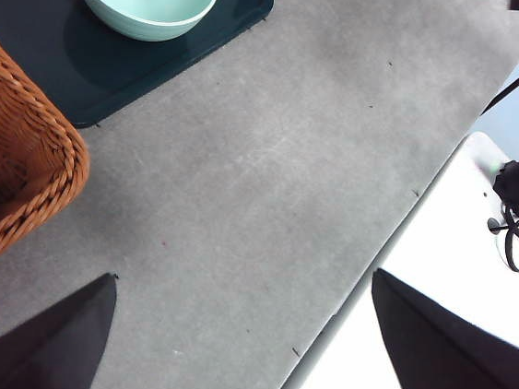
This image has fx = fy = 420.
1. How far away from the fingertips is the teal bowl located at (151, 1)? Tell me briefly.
Around 347 mm to the teal bowl.
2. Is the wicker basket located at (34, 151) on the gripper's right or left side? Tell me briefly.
Left, I think.
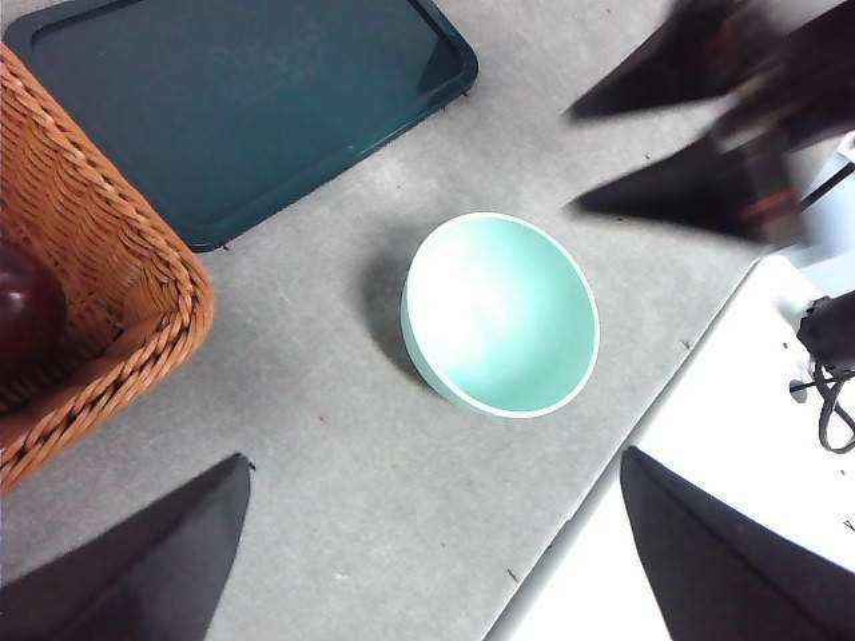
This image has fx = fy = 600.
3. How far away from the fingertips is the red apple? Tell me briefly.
Around 209 mm to the red apple.
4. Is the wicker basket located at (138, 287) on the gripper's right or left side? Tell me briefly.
Left, I think.
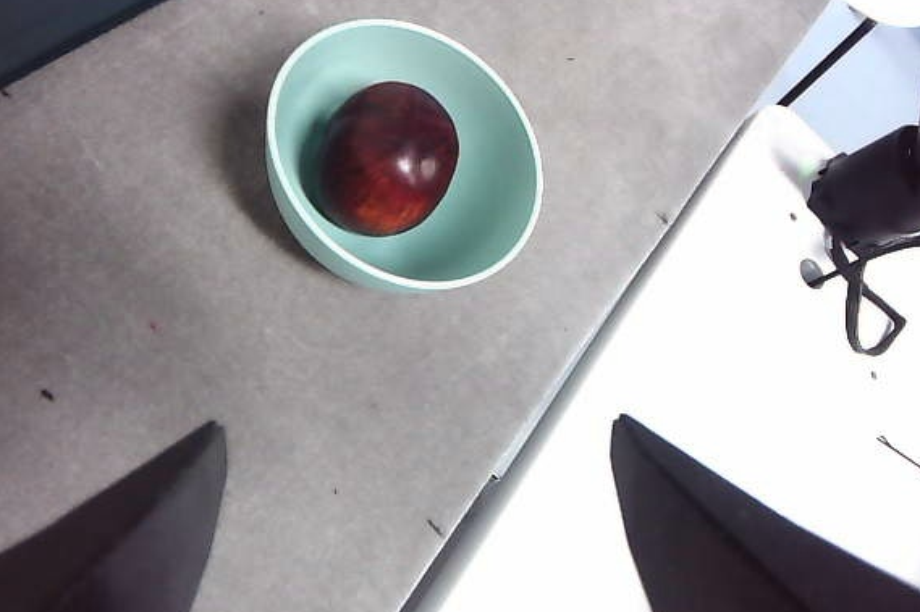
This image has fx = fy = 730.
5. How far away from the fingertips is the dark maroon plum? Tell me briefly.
Around 178 mm to the dark maroon plum.
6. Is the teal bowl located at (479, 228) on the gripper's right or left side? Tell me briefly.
Right, I think.
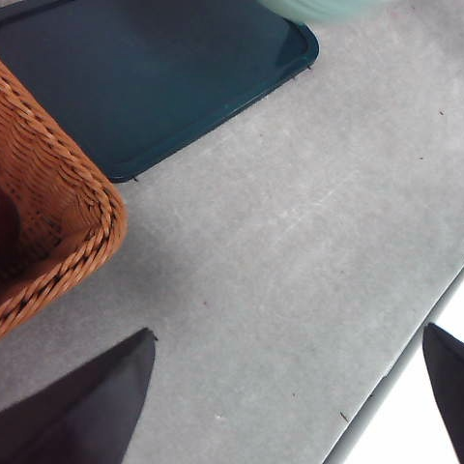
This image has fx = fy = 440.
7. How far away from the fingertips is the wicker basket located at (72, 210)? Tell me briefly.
Around 218 mm to the wicker basket.
